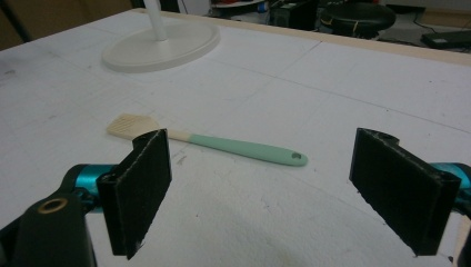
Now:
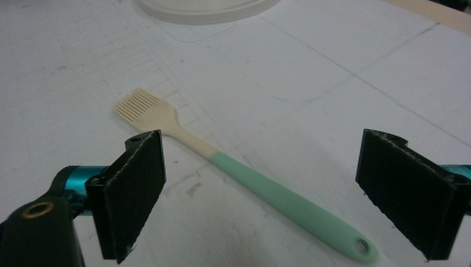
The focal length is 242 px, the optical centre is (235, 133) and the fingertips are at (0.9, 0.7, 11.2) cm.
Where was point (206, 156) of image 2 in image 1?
[185, 139]
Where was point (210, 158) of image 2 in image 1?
[189, 140]
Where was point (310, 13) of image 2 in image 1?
[238, 49]
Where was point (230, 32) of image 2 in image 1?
[184, 70]
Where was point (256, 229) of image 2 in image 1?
[230, 169]
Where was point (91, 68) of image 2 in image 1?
[78, 112]
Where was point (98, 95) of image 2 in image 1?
[90, 126]
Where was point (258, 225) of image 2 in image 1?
[231, 167]
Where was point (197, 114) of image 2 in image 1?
[172, 120]
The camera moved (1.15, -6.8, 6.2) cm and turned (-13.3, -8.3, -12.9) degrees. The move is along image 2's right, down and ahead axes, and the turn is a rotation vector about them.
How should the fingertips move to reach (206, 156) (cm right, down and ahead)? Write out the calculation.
Same point in image 1: (185, 139)
Lens distortion: small
Corrected for the turn = (185, 139) rotated by (13.3, 8.3, 12.9) degrees = (226, 75)
Parallax in y = 75 − 156 = -81 px
Pixels from centre = 75 − 133 = -58 px
Depth = (focal length × move down − pixels from centre × move ahead) ÷ parallax = (242 × (-6.8) − (-58) × 6.2) ÷ (-81) = (-1645.6 − (-359.6)) ÷ (-81) = -1286 ÷ (-81) = 15.9 cm
Right of the camera = (x − centre x) × depth ÷ focal length = (206 − 235) × 15.9 ÷ 242 = -1.9 cm
Down from the camera = (y − centre y) × depth ÷ focal length = (156 − 133) × 15.9 ÷ 242 = 1.5 cm
From the fingertips = (right, down, depth) − fingertips = (-1.9, 1.5, 15.9) − (0.9, 0.7, 11.2) = (-2.8, 0.8, 4.7) cm
Between the fingers? no
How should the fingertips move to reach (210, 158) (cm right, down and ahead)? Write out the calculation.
Same point in image 1: (189, 140)
Lens distortion: small
Corrected for the turn = (189, 140) rotated by (13.3, 8.3, 12.9) degrees = (230, 77)
Parallax in y = 77 − 158 = -81 px
Pixels from centre = 77 − 133 = -56 px
Depth = (focal length × move down − pixels from centre × move ahead) ÷ parallax = (242 × (-6.8) − (-56) × 6.2) ÷ (-81) = (-1645.6 − (-347.2)) ÷ (-81) = -1298.4 ÷ (-81) = 16.0 cm
Right of the camera = (x − centre x) × depth ÷ focal length = (210 − 235) × 16.0 ÷ 242 = -1.7 cm
Down from the camera = (y − centre y) × depth ÷ focal length = (158 − 133) × 16.0 ÷ 242 = 1.7 cm
From the fingertips = (right, down, depth) − fingertips = (-1.7, 1.7, 16.0) − (0.9, 0.7, 11.2) = (-2.6, 1.0, 4.8) cm
Between the fingers? no
